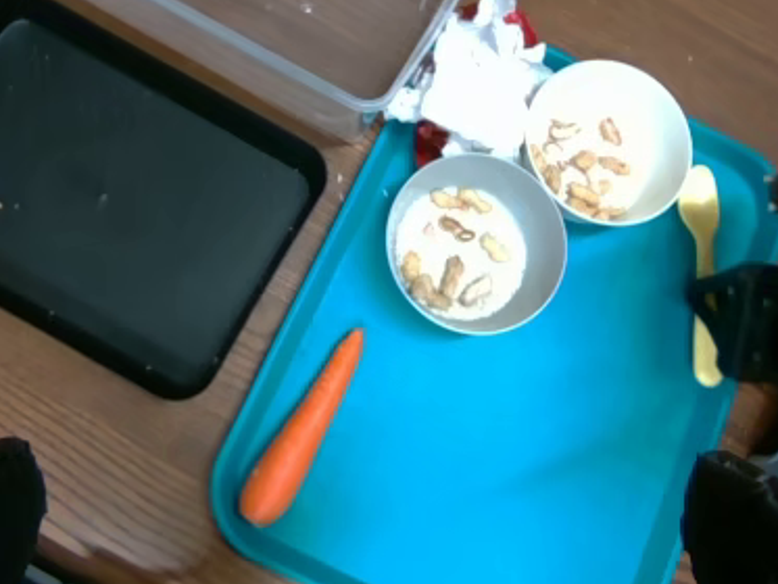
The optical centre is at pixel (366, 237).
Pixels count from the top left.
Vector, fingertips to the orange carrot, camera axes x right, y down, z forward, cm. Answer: (-5.4, 11.4, 32.1)
